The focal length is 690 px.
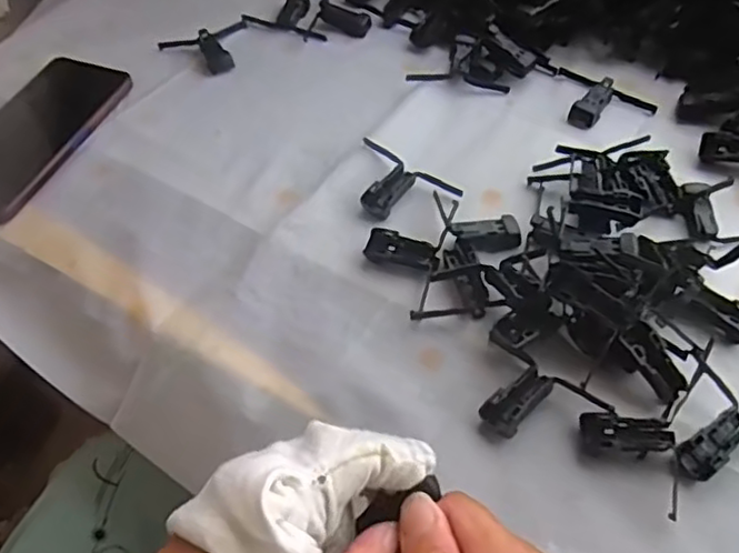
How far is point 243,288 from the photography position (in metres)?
0.435

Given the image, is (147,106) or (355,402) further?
(147,106)

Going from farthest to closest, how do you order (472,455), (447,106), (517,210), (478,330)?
1. (447,106)
2. (517,210)
3. (478,330)
4. (472,455)

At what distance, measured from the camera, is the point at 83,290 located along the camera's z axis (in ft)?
1.489

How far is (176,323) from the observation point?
0.427 meters

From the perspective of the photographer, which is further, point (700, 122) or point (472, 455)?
point (700, 122)

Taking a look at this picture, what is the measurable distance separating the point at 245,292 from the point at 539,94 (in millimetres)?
287

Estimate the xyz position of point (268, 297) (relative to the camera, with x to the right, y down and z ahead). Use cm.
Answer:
(-6.3, 1.3, 43.7)

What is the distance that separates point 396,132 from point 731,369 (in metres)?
0.283

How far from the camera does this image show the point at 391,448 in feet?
0.886

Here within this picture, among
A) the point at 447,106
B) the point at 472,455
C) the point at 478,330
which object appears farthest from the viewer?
the point at 447,106

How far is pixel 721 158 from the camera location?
0.485 m

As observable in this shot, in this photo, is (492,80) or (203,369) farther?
(492,80)

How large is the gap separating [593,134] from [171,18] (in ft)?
1.260

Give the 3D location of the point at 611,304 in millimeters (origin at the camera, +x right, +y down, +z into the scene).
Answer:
(134, 16, 377)

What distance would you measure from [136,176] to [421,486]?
0.335 meters

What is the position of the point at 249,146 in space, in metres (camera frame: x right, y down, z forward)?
(-0.091, -0.100, 0.527)

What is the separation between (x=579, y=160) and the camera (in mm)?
474

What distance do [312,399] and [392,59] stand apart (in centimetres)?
31.7

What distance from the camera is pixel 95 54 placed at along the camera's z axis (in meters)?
0.585

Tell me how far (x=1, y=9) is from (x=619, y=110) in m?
0.616

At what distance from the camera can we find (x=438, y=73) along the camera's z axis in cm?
56.4

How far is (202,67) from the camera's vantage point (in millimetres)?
586
